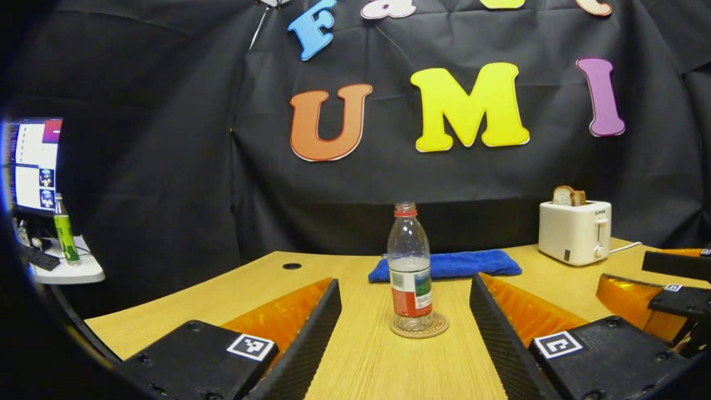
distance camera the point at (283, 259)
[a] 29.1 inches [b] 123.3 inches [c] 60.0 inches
[a] 29.1 inches
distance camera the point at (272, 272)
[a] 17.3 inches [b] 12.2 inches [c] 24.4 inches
[c] 24.4 inches
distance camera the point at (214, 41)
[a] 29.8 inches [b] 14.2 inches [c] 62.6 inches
[a] 29.8 inches
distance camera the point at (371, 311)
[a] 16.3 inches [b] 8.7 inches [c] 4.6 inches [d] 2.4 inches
[a] 16.3 inches
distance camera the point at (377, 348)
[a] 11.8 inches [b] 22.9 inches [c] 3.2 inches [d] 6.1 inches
[a] 11.8 inches
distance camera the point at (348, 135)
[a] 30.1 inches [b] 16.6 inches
[a] 30.1 inches
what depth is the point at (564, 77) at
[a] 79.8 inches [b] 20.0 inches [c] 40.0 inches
[b] 20.0 inches
